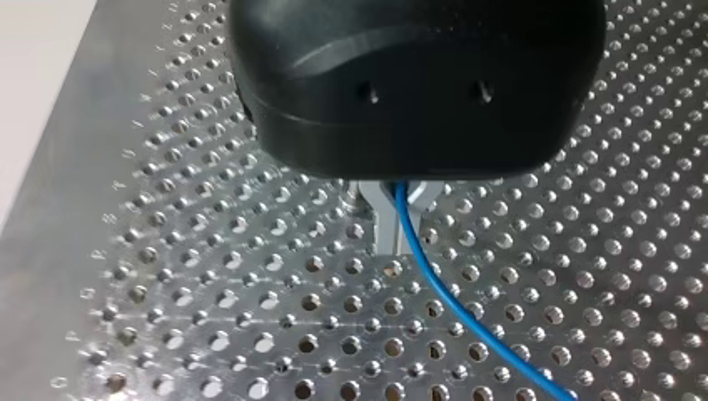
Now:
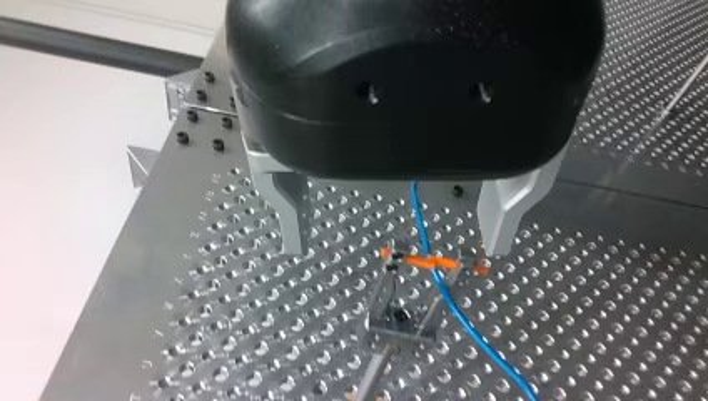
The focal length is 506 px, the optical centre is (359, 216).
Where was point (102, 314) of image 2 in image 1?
[73, 110]
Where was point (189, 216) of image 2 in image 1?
[157, 7]
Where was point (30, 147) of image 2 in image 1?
out of view
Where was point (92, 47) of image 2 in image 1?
out of view
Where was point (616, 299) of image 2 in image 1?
[658, 61]
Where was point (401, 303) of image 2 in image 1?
hidden
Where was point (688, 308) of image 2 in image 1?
out of view
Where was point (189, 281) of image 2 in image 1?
[165, 72]
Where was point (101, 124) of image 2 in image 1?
out of view
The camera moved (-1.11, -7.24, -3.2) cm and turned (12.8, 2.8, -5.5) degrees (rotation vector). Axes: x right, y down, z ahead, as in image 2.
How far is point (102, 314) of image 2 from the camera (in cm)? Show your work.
In image 1: (73, 110)
Lens distortion: small
Corrected for the turn = (73, 110) rotated by (-12.8, -2.8, 5.5) degrees = (54, 195)
Disparity in y = 195 - 314 = -119 px
Pixels from centre = 195 - 216 = -21 px
Depth = (focal length * move down - pixels from centre * move ahead) / disparity = (506 * (-7.24) - (-21) * (-3.2)) / (-119) = (-3663.44 - 67.2) / (-119) = -3730.64 / (-119) = 31.3 cm
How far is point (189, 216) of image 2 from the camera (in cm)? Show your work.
In image 1: (157, 7)
Lens distortion: small
Corrected for the turn = (157, 7) rotated by (-12.8, -2.8, 5.5) degrees = (157, 109)
Disparity in y = 109 - 216 = -107 px
Pixels from centre = 109 - 216 = -107 px
Depth = (focal length * move down - pixels from centre * move ahead) / disparity = (506 * (-7.24) - (-107) * (-3.2)) / (-107) = (-3663.44 - 342.4) / (-107) = -4005.84 / (-107) = 37.4 cm
